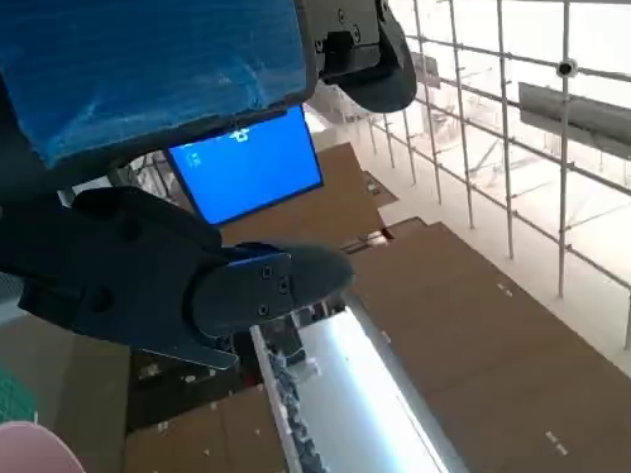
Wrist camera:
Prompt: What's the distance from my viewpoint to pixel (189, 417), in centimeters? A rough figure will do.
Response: 267 cm

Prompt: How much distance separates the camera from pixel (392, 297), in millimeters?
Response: 3148 mm

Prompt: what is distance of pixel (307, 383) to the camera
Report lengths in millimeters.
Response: 2965 mm

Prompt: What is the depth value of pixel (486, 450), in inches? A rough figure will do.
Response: 86 in

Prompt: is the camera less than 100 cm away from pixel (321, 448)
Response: Nope

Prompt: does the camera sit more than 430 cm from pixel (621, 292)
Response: Nope

